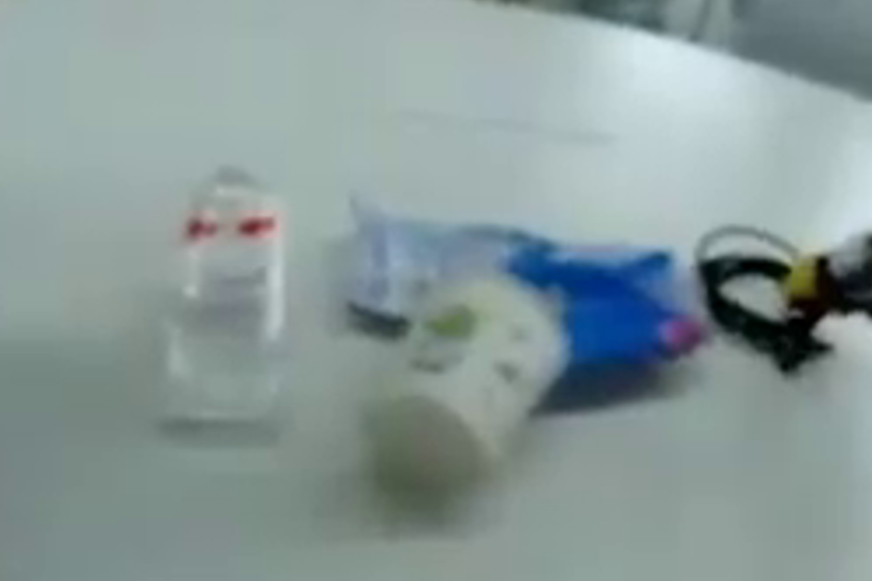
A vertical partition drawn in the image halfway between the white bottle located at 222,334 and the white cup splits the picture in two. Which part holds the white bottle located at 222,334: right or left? left
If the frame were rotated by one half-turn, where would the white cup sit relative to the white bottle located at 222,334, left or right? left
